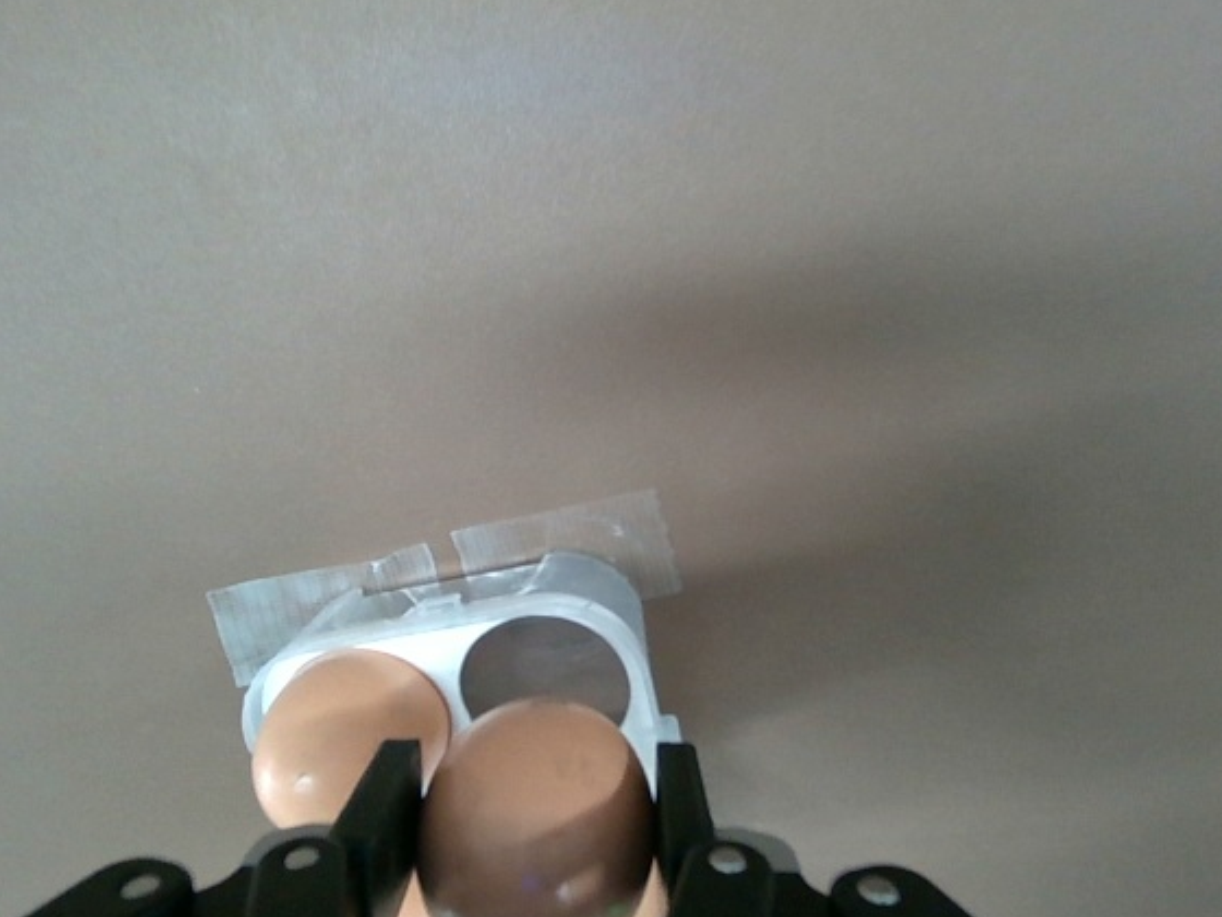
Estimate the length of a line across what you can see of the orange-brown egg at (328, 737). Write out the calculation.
Actual size ≈ 4.1 cm
Endpoints: (253, 771), (435, 690)
Apparent size = √((435 − 253)² + (771 − 690)²) = 199 px
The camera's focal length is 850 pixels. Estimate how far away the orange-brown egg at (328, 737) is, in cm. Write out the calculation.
Depth = focal length × actual size / apparent size = 850 × 4.1 / 199 = 17.5 cm
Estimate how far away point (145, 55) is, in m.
0.193
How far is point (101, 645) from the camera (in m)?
0.240
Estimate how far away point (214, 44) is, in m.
0.192
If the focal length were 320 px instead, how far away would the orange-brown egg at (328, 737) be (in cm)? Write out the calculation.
Depth = focal length × actual size / apparent size = 320 × 4.1 / 199 = 6.6 cm
